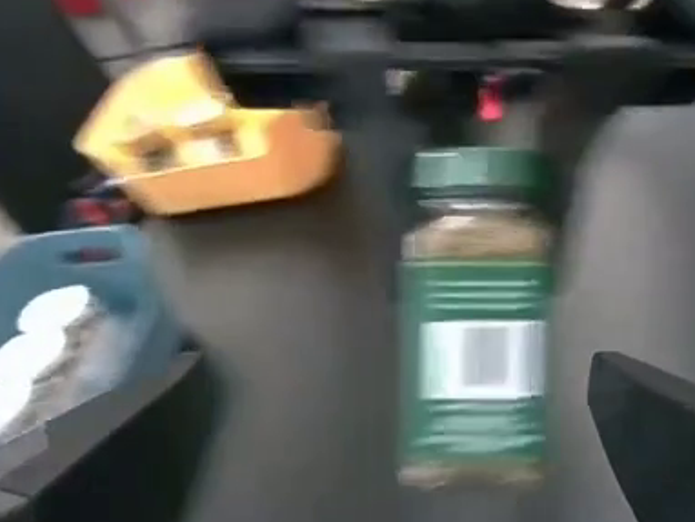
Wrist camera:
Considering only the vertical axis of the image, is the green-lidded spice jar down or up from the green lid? down
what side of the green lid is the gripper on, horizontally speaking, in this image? left
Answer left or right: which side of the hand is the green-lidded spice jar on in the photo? right
